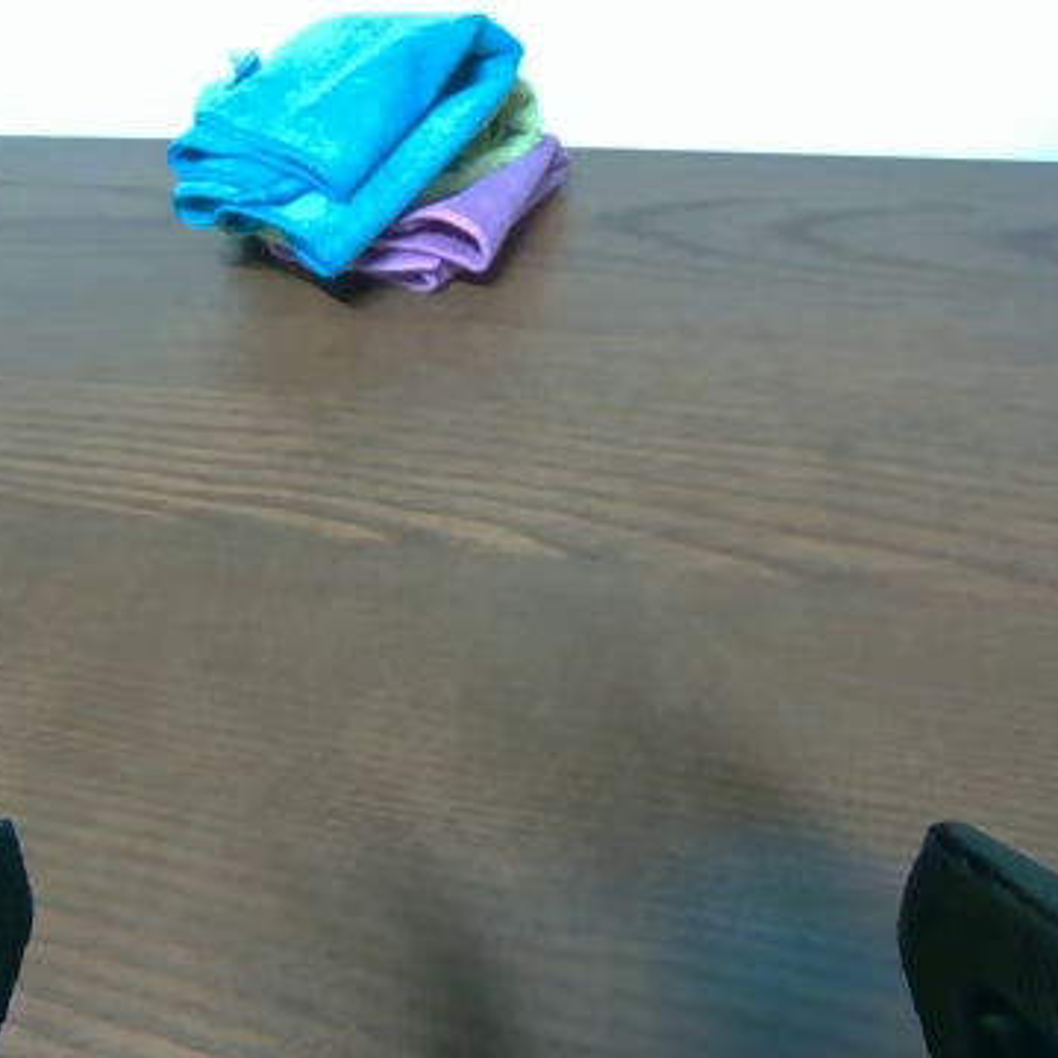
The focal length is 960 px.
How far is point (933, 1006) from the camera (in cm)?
9.0
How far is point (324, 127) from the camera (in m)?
0.398
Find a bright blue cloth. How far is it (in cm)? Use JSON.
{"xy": [336, 127], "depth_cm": 40.1}
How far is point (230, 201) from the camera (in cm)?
41.2
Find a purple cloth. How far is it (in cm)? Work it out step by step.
Location: (439, 245)
Opposite edges: (450, 197), (488, 266)
Apparent span = sqrt((488 - 450)^2 + (266 - 197)^2) = 79 px
True span: about 3.6 cm
Distance = focal length * true span / apparent span = 960 * 3.6 / 79 = 43.7 cm
